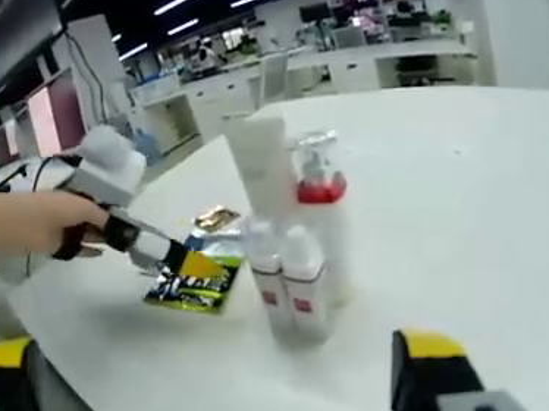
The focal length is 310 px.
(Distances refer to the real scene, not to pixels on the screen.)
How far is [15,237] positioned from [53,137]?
2.219ft

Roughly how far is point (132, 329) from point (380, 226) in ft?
1.10

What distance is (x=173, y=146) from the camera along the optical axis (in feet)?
12.43

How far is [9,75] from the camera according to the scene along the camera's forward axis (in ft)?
1.77

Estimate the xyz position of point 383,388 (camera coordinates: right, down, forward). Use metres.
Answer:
(0.094, 0.143, 0.205)

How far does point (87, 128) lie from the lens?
2.074 ft

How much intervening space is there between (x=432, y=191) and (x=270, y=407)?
0.37 metres

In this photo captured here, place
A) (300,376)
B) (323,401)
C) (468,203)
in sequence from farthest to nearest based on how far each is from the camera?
(468,203), (300,376), (323,401)

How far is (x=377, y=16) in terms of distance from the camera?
389.7 cm

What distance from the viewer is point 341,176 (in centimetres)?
25.2

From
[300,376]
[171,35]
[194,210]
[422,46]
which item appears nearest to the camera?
[300,376]

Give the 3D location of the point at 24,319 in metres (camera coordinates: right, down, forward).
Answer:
(-0.393, 0.192, 0.350)

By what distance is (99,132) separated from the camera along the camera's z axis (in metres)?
0.26

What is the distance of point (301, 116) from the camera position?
0.95m

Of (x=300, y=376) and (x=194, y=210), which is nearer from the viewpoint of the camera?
(x=300, y=376)

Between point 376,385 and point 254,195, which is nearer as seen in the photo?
point 376,385

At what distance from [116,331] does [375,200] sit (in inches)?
15.52

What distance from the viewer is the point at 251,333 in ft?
0.94

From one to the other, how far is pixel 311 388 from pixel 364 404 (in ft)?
0.16

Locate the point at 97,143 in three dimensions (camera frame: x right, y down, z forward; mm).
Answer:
(-169, -62, 259)

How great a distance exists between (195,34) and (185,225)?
545.4cm

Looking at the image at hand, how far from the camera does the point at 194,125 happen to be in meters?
4.02
